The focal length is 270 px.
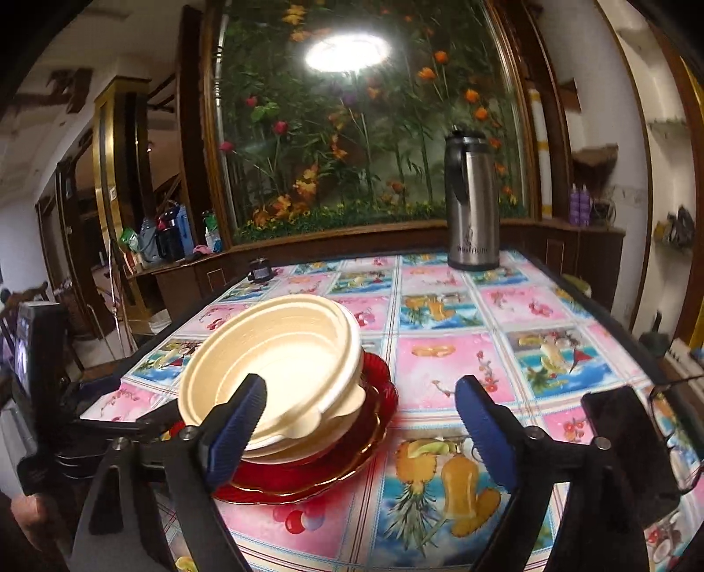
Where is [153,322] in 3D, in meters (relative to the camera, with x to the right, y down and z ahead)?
(-1.628, 0.156, 1.689)

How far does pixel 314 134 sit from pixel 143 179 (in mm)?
1652

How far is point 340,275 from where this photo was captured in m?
0.641

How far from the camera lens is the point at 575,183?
1042 mm

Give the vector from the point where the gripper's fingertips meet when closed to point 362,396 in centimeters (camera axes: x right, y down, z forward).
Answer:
(0.1, 1.8, 2.4)

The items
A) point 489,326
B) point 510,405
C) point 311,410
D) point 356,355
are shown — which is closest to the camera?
point 311,410

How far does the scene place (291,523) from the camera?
14.3cm

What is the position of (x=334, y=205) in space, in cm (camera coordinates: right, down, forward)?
(-14.0, -54.0, 143.4)

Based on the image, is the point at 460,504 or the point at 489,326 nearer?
the point at 460,504

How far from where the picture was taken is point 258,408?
0.337ft

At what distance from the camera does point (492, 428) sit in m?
0.075

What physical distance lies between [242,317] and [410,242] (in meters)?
1.211

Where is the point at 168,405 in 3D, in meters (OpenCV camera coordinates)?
(-0.147, 0.079, 0.160)

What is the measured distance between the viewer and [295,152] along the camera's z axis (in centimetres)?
130.4

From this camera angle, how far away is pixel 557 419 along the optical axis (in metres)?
0.185

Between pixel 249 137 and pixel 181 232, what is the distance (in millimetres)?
780

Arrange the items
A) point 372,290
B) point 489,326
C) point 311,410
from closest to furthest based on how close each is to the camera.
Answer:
point 311,410 → point 489,326 → point 372,290

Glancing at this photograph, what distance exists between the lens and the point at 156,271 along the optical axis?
144.3 centimetres

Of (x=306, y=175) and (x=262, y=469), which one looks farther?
(x=306, y=175)

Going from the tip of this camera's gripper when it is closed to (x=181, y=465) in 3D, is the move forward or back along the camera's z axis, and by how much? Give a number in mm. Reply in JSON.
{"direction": "back", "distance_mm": 77}

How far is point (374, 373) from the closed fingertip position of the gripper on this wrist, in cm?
10.5

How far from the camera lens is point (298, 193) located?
1380 mm

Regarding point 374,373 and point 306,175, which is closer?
point 374,373

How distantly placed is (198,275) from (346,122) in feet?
4.040

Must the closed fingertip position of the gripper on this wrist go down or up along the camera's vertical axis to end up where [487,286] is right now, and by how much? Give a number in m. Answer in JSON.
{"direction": "up", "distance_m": 0.068}

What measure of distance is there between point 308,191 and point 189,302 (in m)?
1.039

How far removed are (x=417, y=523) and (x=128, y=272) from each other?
236.3cm
